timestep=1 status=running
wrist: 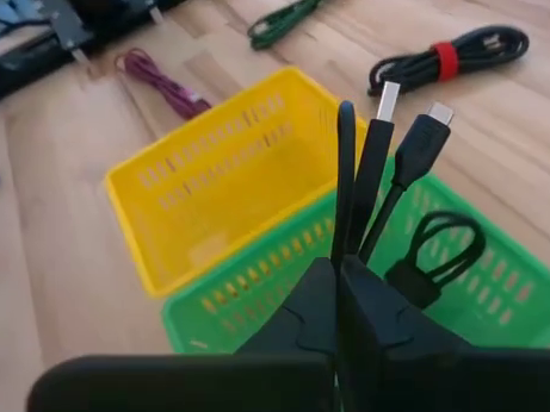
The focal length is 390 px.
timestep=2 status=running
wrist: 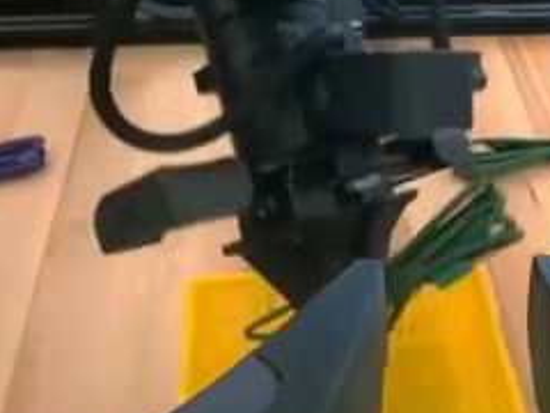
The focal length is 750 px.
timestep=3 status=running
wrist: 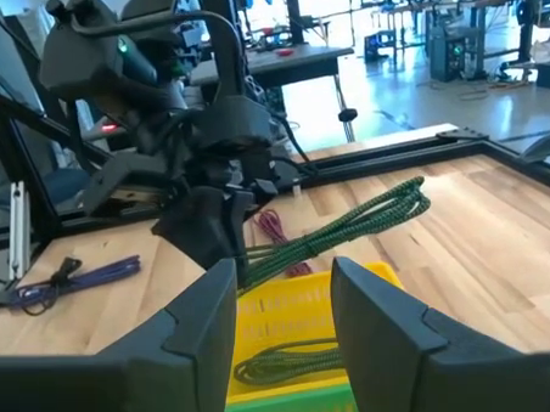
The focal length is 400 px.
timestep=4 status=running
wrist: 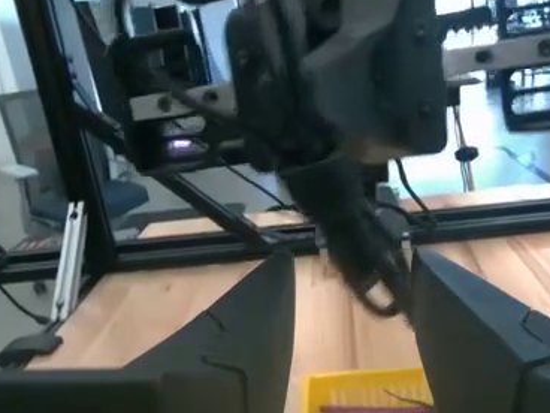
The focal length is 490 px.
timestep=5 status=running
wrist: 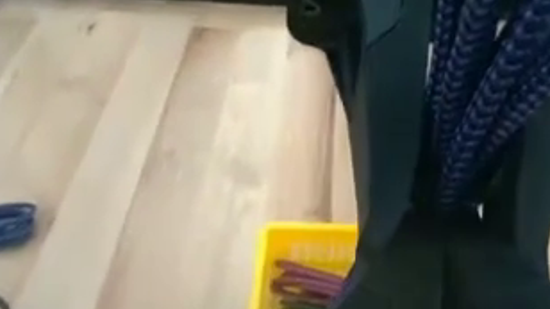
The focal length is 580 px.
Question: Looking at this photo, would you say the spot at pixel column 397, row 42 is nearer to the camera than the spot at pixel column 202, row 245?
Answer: yes

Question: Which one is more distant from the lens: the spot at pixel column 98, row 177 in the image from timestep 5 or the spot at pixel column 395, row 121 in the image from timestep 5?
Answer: the spot at pixel column 98, row 177 in the image from timestep 5

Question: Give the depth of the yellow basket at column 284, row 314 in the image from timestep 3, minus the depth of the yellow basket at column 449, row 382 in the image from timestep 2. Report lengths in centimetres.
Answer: -5.2 cm

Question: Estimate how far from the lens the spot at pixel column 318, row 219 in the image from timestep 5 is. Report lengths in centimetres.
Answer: about 39.3 cm

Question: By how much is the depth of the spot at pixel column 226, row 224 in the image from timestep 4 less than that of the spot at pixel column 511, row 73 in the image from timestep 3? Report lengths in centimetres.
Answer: 334.8 cm

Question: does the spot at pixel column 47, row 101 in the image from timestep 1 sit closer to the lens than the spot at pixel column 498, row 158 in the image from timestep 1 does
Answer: no

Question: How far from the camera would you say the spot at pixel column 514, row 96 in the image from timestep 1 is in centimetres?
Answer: about 27.9 cm

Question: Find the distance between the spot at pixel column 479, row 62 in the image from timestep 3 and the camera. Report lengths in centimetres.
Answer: about 416.2 cm

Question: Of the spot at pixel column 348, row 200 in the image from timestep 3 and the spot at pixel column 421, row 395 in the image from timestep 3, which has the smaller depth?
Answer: the spot at pixel column 421, row 395 in the image from timestep 3

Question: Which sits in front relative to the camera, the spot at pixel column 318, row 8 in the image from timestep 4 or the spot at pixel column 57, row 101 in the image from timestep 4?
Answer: the spot at pixel column 318, row 8 in the image from timestep 4

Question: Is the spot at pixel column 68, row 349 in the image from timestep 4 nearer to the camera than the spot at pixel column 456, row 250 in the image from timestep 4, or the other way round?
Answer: the spot at pixel column 68, row 349 in the image from timestep 4

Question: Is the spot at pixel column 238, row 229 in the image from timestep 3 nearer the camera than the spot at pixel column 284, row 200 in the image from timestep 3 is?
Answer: yes

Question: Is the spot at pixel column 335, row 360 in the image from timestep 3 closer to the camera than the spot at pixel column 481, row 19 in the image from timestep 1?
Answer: yes

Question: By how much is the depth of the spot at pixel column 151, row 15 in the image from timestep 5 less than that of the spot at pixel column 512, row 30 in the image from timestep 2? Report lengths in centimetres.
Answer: 10.1 cm

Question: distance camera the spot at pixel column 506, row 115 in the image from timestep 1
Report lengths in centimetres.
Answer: about 27.1 cm

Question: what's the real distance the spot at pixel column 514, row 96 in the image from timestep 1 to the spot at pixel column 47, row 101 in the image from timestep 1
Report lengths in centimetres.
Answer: about 47.4 cm

